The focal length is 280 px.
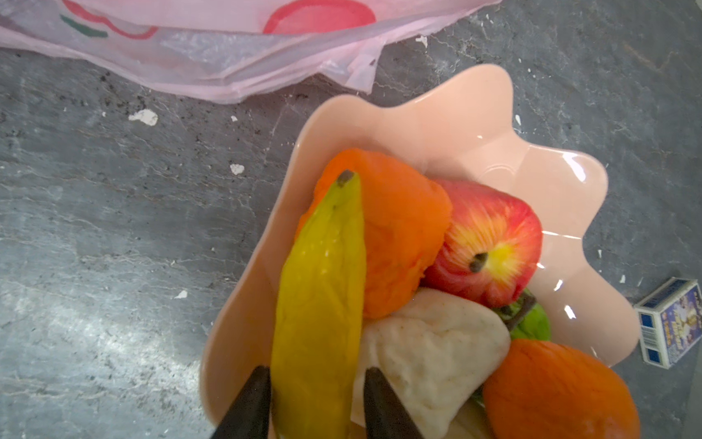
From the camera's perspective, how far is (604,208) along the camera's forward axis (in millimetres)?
320

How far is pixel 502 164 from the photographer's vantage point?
19.0 cm

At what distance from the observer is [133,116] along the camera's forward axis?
0.132 metres

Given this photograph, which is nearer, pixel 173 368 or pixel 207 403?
pixel 207 403

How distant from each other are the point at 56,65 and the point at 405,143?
0.589 feet

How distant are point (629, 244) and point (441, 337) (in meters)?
0.337

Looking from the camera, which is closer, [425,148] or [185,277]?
[185,277]

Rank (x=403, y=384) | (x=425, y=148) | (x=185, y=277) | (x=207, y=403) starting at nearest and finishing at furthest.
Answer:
(x=207, y=403), (x=403, y=384), (x=185, y=277), (x=425, y=148)

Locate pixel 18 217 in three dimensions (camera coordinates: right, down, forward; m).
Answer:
(-0.155, -0.001, 0.110)

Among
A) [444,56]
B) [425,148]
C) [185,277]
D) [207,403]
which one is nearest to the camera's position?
[207,403]

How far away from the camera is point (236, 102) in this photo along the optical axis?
15.4 cm

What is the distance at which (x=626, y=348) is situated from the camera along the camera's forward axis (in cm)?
19.6

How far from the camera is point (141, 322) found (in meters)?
0.131

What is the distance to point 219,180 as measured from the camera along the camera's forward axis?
0.494ft

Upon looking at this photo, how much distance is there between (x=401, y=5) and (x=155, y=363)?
20.1cm

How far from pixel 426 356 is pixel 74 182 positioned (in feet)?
0.597

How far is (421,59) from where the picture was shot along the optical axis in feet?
0.719

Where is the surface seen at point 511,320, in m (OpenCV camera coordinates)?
(0.078, 0.047, 0.146)

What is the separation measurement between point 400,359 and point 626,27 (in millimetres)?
443

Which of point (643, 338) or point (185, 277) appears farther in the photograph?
point (643, 338)

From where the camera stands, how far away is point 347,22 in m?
0.118

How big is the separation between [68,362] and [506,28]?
38.0cm

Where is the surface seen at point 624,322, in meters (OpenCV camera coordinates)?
(0.171, 0.061, 0.197)
